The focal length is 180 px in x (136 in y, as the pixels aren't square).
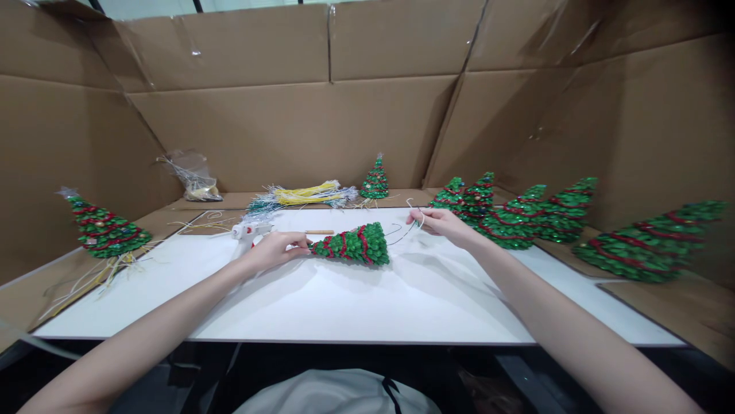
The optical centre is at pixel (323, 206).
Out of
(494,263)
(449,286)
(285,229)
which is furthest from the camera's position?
(285,229)

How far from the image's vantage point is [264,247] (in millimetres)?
301

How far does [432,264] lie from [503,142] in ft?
1.960

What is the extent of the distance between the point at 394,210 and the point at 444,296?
31.1cm

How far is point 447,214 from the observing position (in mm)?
316

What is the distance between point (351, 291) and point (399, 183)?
57.5 cm

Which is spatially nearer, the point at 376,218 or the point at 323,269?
the point at 323,269

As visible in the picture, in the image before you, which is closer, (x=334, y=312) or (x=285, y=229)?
(x=334, y=312)

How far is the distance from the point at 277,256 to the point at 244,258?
5.2cm

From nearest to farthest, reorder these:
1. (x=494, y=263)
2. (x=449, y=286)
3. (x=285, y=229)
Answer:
1. (x=494, y=263)
2. (x=449, y=286)
3. (x=285, y=229)

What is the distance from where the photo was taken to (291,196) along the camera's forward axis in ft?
1.910

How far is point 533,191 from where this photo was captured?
325mm

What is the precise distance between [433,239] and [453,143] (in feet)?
1.463

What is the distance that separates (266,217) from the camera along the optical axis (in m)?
0.534

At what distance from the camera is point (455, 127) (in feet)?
1.834

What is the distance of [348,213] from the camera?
54.4 cm

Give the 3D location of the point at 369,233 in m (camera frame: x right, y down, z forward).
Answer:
(0.080, 0.063, 0.312)

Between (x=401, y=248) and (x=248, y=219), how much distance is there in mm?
420

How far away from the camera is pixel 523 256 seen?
14.15 inches

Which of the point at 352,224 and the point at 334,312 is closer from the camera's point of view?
the point at 334,312

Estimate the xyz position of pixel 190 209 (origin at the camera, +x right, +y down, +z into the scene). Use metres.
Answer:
(-0.450, 0.016, 0.605)

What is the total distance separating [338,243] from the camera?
0.332 m

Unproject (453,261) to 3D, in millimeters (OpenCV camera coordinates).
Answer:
(253, 145, 349)
